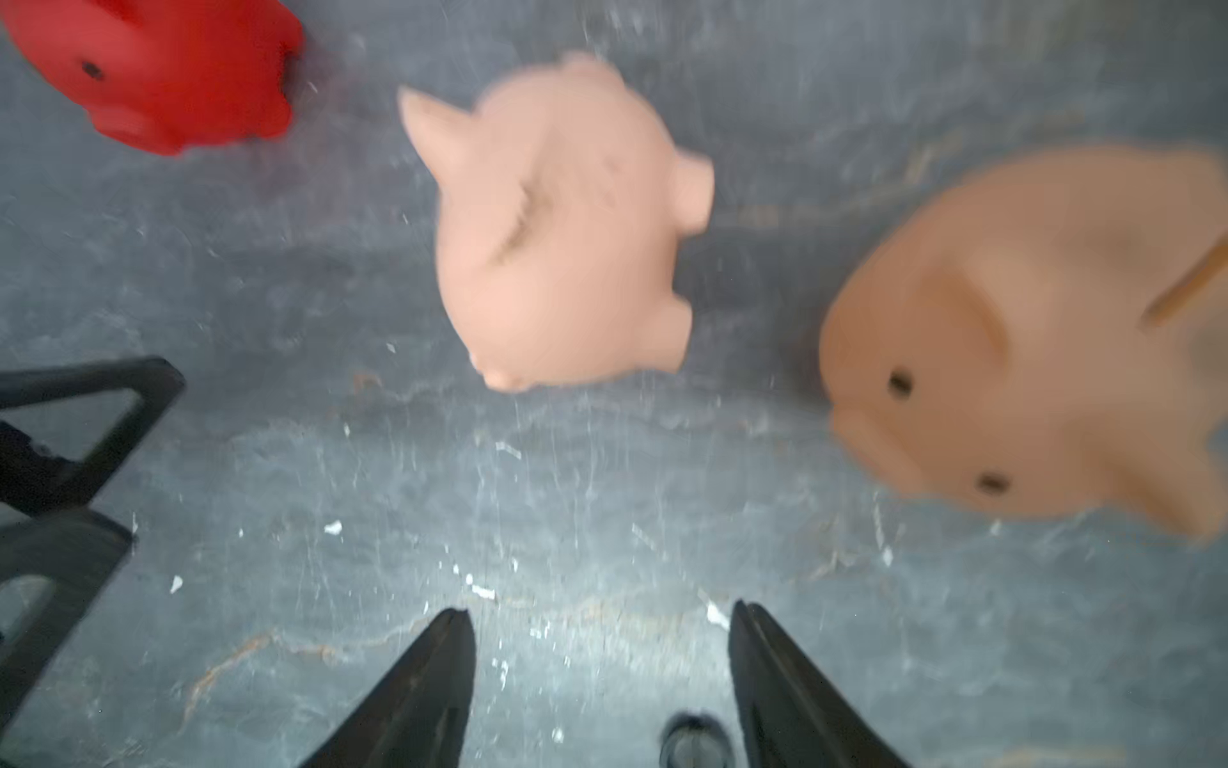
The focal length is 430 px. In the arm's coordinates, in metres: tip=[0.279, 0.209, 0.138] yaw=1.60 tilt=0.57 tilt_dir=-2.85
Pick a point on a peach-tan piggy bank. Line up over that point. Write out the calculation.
Peach-tan piggy bank: at (573, 196)
Where the gripper would land: (646, 510)
Gap right in the picture ≈ -0.017 m
Gap up in the picture ≈ 0.111 m
Picture right, in the arm's axes = (cos(yaw), sin(yaw)) = (cos(1.60), sin(1.60)) = (-0.029, 1.000)
Picture up, in the arm's axes = (-sin(yaw), cos(yaw)) = (-1.000, -0.029)
Move = gap right * picture right + gap up * picture up = -0.017 * (-0.029, 1.000) + 0.111 * (-1.000, -0.029) = (-0.111, -0.020) m
Target = tip + move = (0.279, 0.209) + (-0.111, -0.020) = (0.168, 0.189) m
Distance to move = sqrt((-0.111)^2 + (-0.020)^2) = 0.113 m
Lined up already (within 0.02 m)? 0.113 >= 0.02, so no
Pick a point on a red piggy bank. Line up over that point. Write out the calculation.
Red piggy bank: at (173, 70)
Where the gripper would land: (646, 510)
Gap right in the picture ≈ -0.224 m
Gap up in the picture ≈ 0.200 m
Picture right, in the arm's axes = (cos(yaw), sin(yaw)) = (cos(1.60), sin(1.60)) = (-0.029, 1.000)
Picture up, in the arm's axes = (-sin(yaw), cos(yaw)) = (-1.000, -0.029)
Move = gap right * picture right + gap up * picture up = -0.224 * (-0.029, 1.000) + 0.200 * (-1.000, -0.029) = (-0.194, -0.230) m
Target = tip + move = (0.279, 0.209) + (-0.194, -0.230) = (0.085, -0.021) m
Distance to move = sqrt((-0.194)^2 + (-0.230)^2) = 0.301 m
Lined up already (within 0.02 m)? 0.301 >= 0.02, so no
